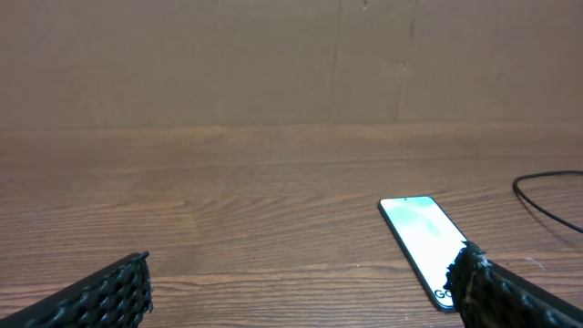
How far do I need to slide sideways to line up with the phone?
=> Right: 15.5 centimeters.
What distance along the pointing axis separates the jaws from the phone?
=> 18.9 centimeters.
